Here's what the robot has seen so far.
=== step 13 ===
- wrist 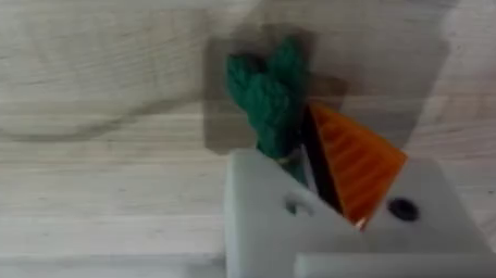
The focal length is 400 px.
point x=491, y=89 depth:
19.3 cm.
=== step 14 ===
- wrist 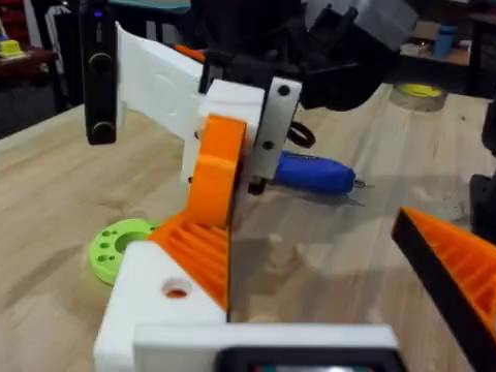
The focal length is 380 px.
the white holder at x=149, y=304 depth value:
13.8 cm.
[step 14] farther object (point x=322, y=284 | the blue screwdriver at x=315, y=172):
The blue screwdriver at x=315, y=172.
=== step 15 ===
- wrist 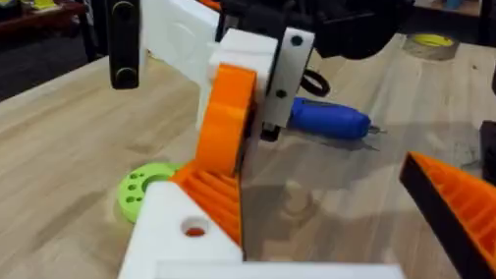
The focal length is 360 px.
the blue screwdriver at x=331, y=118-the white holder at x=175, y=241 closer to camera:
The white holder.
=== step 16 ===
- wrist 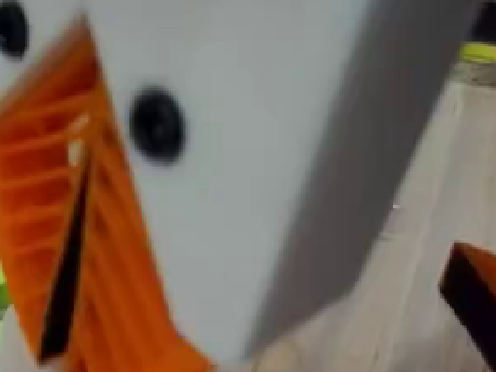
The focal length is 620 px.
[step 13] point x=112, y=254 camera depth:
23.6 cm.
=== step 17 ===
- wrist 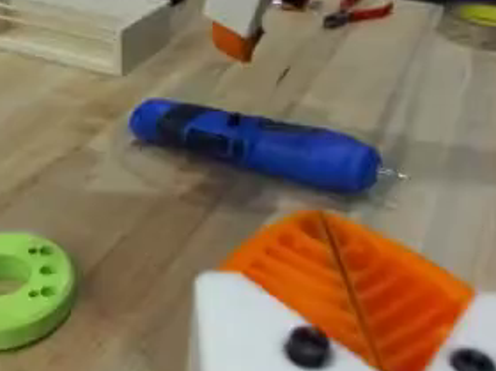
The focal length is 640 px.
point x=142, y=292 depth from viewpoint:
40.3 cm.
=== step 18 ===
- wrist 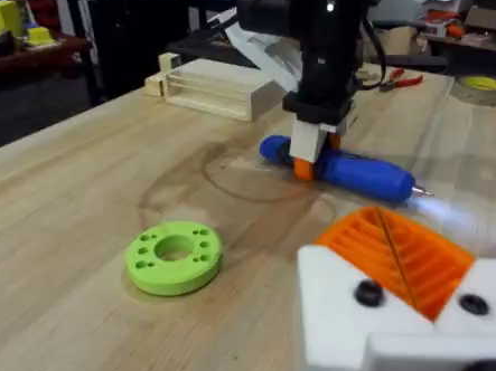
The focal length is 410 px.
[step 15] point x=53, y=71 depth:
276.5 cm.
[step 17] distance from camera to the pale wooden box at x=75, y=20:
67.5 cm.
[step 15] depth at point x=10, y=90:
252.2 cm.
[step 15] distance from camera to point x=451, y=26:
187.4 cm.
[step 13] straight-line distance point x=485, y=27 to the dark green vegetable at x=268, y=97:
9.5 cm.
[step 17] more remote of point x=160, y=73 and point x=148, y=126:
Point x=160, y=73.
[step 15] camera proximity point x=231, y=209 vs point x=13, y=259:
Point x=231, y=209.
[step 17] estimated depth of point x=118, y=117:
59.2 cm.
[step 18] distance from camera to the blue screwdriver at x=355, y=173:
48.4 cm.
